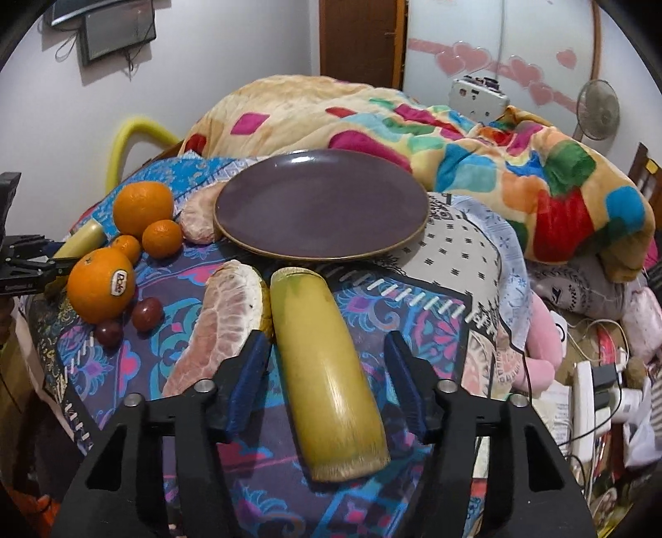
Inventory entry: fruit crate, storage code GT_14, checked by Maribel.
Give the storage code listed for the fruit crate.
GT_14
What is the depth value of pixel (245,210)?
0.221 m
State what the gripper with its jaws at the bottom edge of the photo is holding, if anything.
Nothing; its jaws are open
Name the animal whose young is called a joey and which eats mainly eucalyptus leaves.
Koala
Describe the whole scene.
Open black gripper jaws face a patterned cloth holding oranges, pieces of peeled citrus, two dark red grape-like fruits, a dark plate and a yellow-green cylindrical object. A bright, rumpled blanket lies behind them, with a fan and doors decorated with pink hearts further back. Cables and assorted clutter fill the right side.
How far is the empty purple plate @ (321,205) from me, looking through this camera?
0.228 m
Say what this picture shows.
A robot gripper's view of fruit, a plate and a yellow-green cylindrical object on a patterned cloth, with a colourful blanket behind them.
